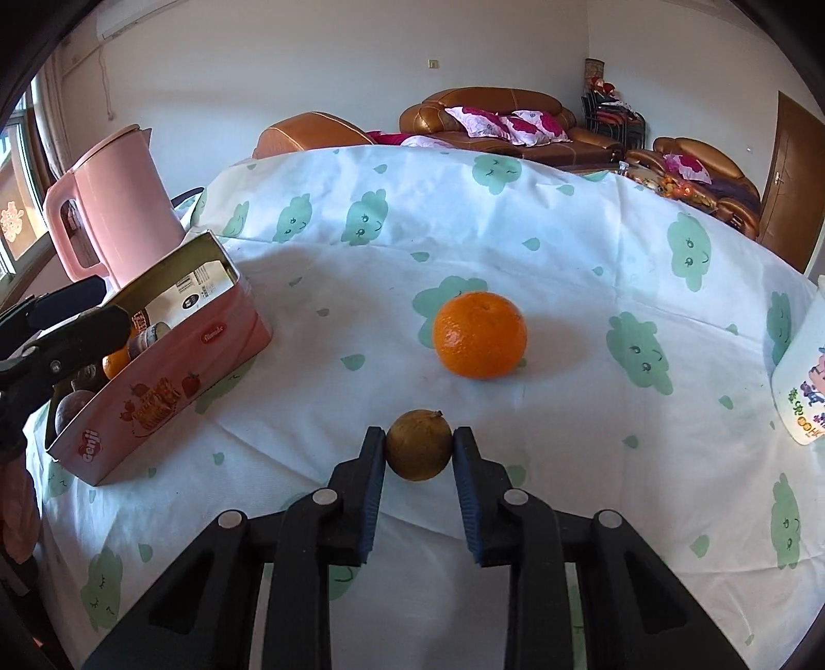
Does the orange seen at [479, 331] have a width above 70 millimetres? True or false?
false

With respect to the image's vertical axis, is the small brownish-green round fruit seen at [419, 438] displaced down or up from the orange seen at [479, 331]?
down

